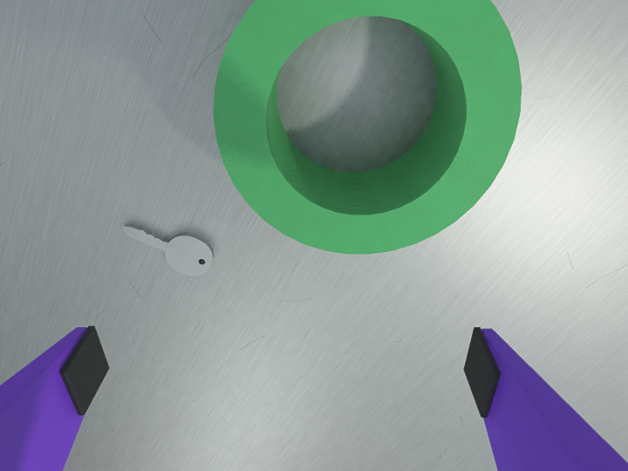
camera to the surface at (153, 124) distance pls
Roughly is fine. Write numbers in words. twenty-two centimetres
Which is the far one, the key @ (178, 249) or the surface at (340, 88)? the key @ (178, 249)
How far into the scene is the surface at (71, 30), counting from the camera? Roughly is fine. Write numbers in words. nineteen centimetres
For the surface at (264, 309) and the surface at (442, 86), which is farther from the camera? the surface at (264, 309)
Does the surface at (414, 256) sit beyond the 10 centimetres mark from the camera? yes
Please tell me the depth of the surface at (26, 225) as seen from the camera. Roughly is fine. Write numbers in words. twenty-five centimetres
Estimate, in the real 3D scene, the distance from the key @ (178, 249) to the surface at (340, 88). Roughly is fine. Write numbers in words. thirteen centimetres
